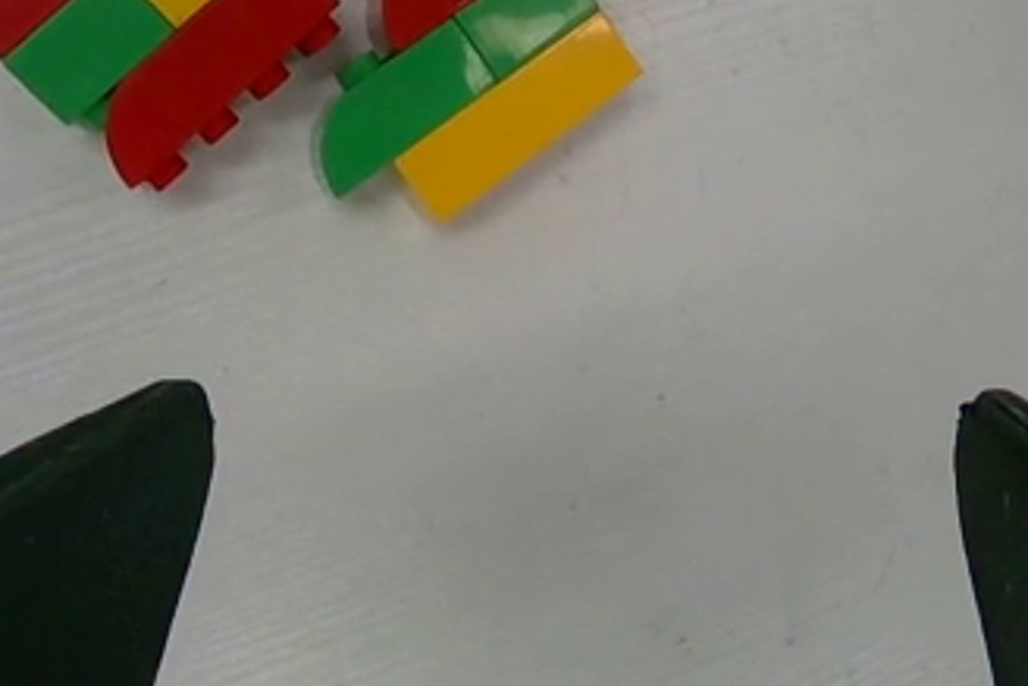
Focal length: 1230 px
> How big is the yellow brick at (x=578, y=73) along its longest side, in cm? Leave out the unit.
6.2
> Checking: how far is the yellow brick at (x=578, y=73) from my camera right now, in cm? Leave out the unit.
29.8
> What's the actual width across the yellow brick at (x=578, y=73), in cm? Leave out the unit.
1.9
